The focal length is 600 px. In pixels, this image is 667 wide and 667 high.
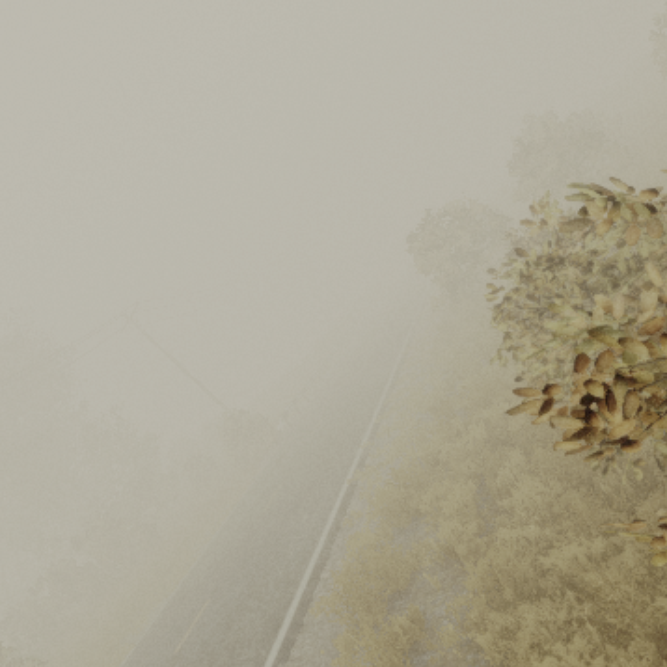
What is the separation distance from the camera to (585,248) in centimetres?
565

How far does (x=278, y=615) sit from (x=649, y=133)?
23577 millimetres

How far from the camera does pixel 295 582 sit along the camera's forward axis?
10.5 meters

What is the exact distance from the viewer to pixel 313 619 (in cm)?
900

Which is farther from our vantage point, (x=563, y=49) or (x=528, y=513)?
(x=563, y=49)

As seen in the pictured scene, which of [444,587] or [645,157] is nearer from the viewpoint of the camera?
[444,587]

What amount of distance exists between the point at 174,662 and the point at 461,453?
6947mm

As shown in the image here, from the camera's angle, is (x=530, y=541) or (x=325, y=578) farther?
(x=325, y=578)

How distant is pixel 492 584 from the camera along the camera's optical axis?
626cm

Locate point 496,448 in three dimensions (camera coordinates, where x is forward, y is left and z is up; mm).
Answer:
(10186, -2581, -1952)

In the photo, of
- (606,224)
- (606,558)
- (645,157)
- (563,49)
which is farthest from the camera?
(563,49)

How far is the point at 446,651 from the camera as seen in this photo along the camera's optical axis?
6.26 m

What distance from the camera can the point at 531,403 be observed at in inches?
105

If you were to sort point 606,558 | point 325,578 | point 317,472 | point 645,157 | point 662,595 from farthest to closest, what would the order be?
point 645,157 > point 317,472 > point 325,578 > point 606,558 > point 662,595

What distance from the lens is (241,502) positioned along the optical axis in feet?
71.0

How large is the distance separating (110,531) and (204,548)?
1022cm

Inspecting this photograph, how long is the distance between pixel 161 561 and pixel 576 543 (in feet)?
65.1

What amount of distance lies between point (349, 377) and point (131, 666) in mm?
17772

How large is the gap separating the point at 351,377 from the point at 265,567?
16.5 metres

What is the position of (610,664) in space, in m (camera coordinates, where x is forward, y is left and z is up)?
(4.75, -2.11, -2.59)

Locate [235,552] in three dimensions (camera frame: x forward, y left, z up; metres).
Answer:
(15.06, 2.61, -5.87)
